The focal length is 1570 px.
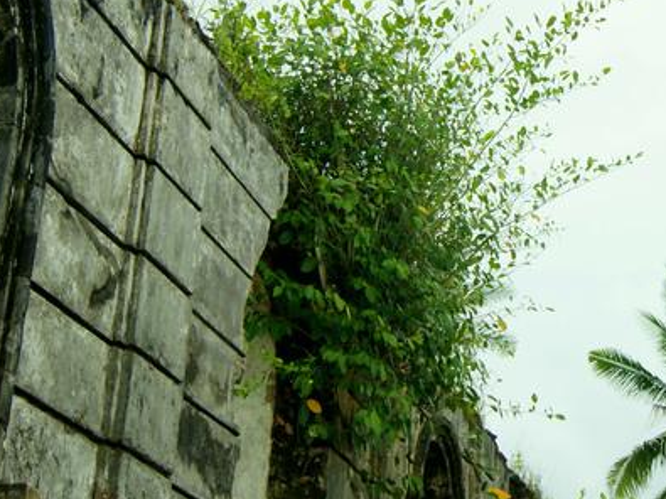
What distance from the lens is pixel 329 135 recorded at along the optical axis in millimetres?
8428

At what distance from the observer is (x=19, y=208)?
5.03 meters

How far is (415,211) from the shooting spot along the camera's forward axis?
8423 mm

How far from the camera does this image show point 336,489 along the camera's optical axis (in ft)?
28.3

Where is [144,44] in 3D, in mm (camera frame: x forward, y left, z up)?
(6045, 718, 784)

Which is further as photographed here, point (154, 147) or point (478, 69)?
point (478, 69)

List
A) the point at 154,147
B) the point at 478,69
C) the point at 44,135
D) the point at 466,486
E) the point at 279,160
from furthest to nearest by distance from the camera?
the point at 466,486, the point at 478,69, the point at 279,160, the point at 154,147, the point at 44,135

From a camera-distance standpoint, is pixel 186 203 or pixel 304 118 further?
pixel 304 118

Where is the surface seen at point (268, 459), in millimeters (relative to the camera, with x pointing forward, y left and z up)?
(8343, 328, -1093)

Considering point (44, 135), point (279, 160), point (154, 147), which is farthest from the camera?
point (279, 160)

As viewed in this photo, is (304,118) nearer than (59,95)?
No

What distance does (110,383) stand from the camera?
224 inches

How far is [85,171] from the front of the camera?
5488mm

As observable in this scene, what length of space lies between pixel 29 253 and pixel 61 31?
81 cm

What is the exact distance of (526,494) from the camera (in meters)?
14.8

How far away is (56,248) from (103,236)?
40 centimetres

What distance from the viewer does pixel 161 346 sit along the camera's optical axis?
19.8 ft

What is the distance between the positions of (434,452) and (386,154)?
13.0 ft

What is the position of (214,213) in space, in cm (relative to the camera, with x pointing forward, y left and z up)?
(675, 50, 16)

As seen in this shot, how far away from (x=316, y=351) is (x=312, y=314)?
0.73ft

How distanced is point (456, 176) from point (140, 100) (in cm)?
323

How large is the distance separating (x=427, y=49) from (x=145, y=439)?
11.9ft

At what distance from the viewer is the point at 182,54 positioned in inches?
251
